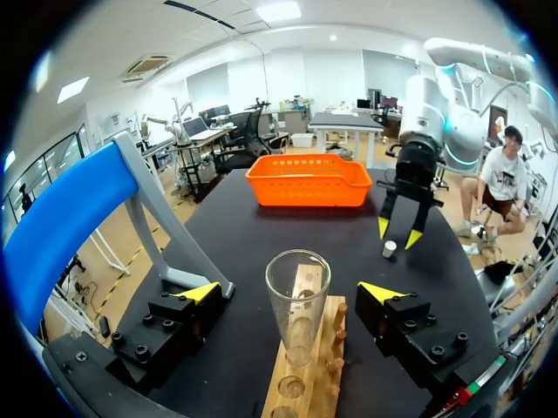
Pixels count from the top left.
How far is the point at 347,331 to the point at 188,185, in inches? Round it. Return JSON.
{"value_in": 111}
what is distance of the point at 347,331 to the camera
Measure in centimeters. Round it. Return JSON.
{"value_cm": 21}
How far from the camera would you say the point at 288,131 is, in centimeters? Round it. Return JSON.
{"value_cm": 353}
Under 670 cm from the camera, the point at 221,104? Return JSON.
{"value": true}
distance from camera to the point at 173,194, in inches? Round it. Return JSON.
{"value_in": 95}
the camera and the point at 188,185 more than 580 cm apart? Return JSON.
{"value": false}
